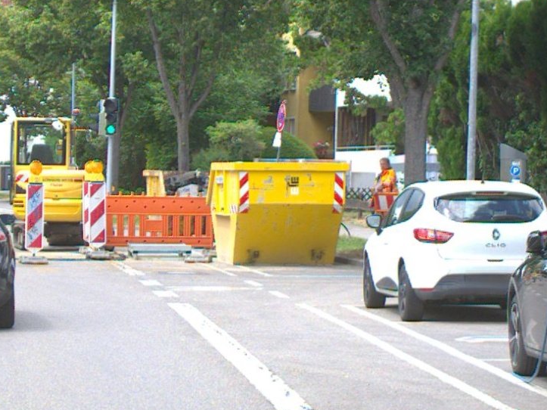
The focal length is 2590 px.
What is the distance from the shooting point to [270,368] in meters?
20.1

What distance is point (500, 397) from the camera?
18.1 m

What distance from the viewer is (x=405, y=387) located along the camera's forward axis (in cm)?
1876

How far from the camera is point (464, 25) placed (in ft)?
140
